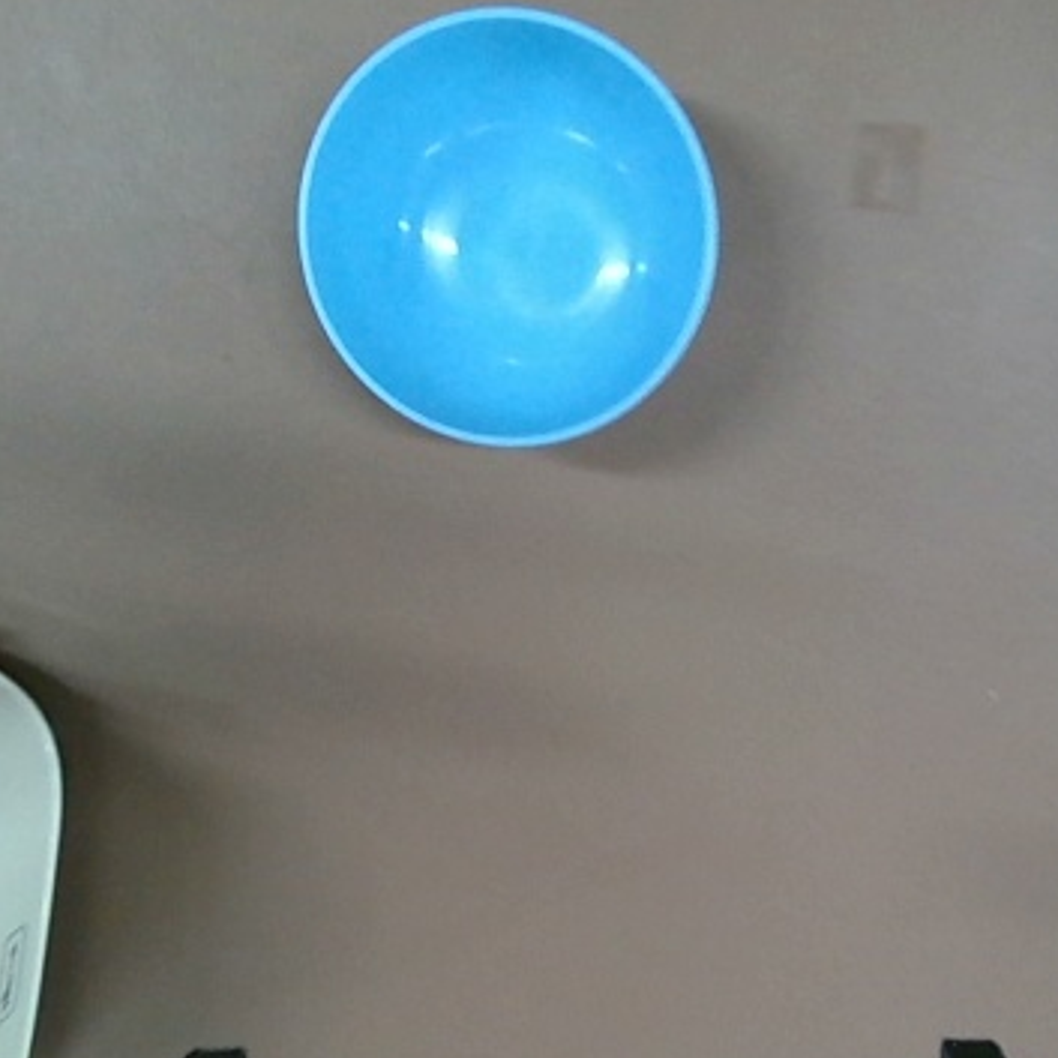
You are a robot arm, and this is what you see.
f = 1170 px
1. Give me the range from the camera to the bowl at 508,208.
Its depth is about 41 centimeters.
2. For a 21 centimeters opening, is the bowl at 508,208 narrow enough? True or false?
true
